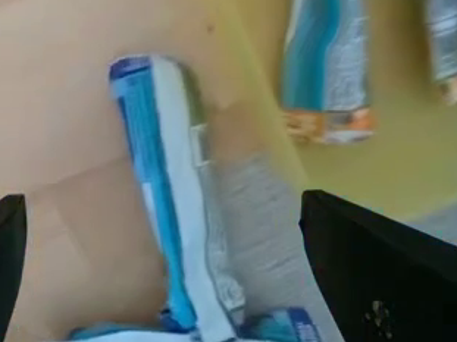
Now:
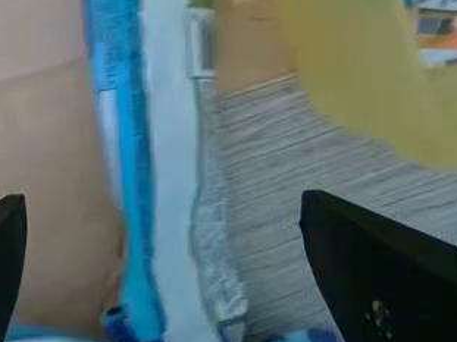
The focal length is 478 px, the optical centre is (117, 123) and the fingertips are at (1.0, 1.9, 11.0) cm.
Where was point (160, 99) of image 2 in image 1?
[178, 183]
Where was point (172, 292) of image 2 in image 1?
[198, 297]
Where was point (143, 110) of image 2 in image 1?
[169, 192]
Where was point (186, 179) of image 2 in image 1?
[199, 228]
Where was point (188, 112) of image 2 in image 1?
[196, 188]
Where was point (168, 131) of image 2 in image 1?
[184, 201]
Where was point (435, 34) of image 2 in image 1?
[343, 124]
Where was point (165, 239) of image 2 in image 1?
[190, 266]
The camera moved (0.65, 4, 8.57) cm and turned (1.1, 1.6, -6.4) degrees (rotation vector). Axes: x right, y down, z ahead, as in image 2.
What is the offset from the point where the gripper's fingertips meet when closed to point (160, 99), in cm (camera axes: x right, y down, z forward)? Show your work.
Match in image 1: (178, 183)
Lens distortion: small
Corrected for the turn = (178, 183) rotated by (-1.1, -1.6, 6.4) degrees = (157, 198)
Disparity in y = 198 - 99 = 99 px
Pixels from centre = 198 - 123 = 75 px
Depth = (focal length × move down - pixels from centre × move ahead) / disparity = (478 × 4 - 75 × 8.57) / 99 = (1912 - 642.75) / 99 = 1269.25 / 99 = 12.8 cm
Right of the camera = (x - centre x) × depth / focal length = (160 - 117) × 12.8 / 478 = 1.2 cm
Down from the camera = (y - centre y) × depth / focal length = (99 - 123) × 12.8 / 478 = -0.6 cm
From the fingertips = (right, down, depth) - fingertips = (1.2, -0.6, 12.8) - (1.0, 1.9, 11.0) = (0.2, -2.5, 1.8) cm
Between the fingers? no
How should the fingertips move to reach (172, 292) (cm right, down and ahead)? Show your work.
Match in image 1: (198, 297)
Lens distortion: small
Corrected for the turn = (198, 297) rotated by (-1.1, -1.6, 6.4) degrees = (164, 314)
Disparity in y = 314 - 292 = 22 px
Pixels from centre = 314 - 123 = 191 px
Depth = (focal length × move down - pixels from centre × move ahead) / disparity = (478 × 4 - 191 × 8.57) / 22 = (1912 - 1636.87) / 22 = 275.13 / 22 = 12.5 cm
Right of the camera = (x - centre x) × depth / focal length = (172 - 117) × 12.5 / 478 = 1.4 cm
Down from the camera = (y - centre y) × depth / focal length = (292 - 123) × 12.5 / 478 = 4.4 cm
From the fingertips = (right, down, depth) - fingertips = (1.4, 4.4, 12.5) - (1.0, 1.9, 11.0) = (0.4, 2.5, 1.5) cm
Between the fingers? no
